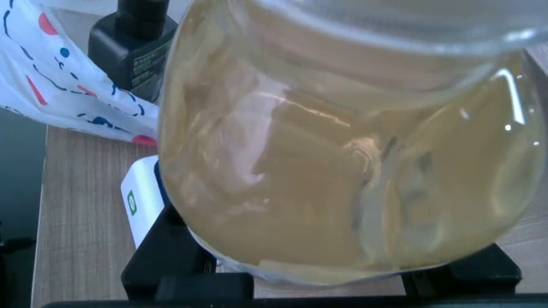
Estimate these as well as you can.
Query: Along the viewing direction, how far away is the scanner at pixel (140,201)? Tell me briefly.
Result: Somewhere near 211 millimeters.
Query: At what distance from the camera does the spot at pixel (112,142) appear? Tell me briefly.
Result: About 265 millimeters.
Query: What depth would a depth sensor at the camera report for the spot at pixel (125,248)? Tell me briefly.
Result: 231 millimeters.
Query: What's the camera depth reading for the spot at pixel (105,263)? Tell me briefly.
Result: Depth: 222 millimeters.
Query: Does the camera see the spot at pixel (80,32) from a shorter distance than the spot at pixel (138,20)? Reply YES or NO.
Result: NO
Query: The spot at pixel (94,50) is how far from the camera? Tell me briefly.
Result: Maybe 207 millimeters.
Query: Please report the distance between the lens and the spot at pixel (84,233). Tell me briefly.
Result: 224 millimeters, roughly.
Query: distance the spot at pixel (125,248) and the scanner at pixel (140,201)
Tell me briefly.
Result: About 52 millimeters.
